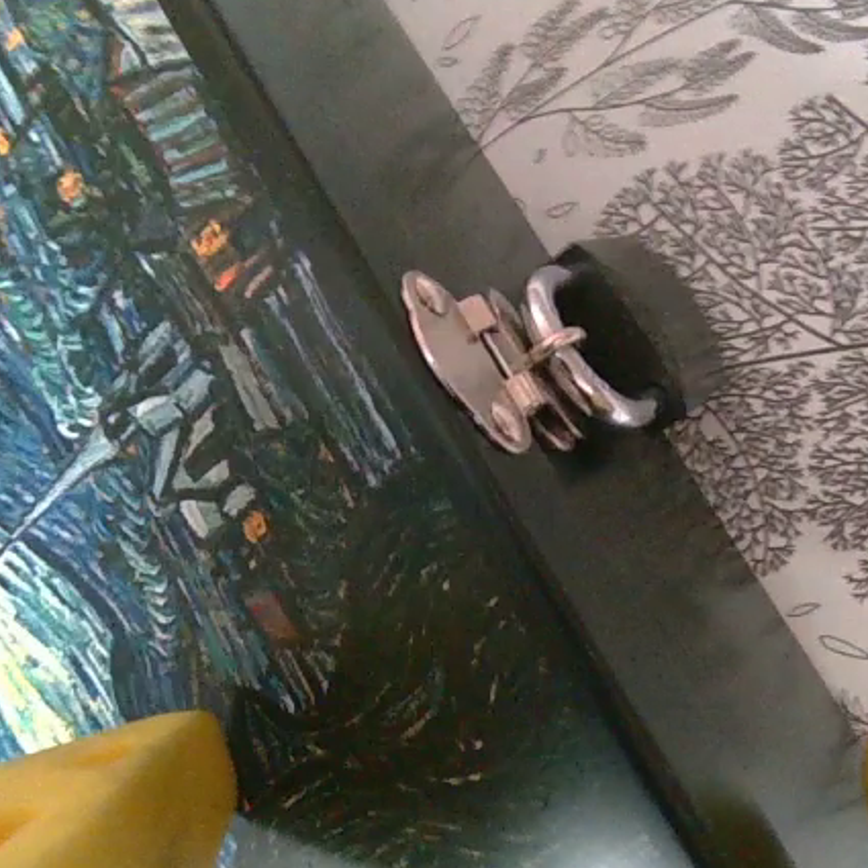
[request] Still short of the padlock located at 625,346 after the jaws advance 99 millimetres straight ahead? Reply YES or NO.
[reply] NO
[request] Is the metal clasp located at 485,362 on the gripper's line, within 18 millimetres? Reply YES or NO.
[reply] NO
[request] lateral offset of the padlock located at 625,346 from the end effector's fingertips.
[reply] 12 millimetres to the right, approximately.
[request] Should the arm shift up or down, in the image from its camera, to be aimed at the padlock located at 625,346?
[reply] In the picture, up.
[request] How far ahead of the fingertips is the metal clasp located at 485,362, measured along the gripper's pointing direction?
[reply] Roughly 17 millimetres ahead of the tips.
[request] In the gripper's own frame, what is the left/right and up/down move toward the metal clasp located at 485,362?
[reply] Shift 7 millimetres to the left and 42 millimetres up.
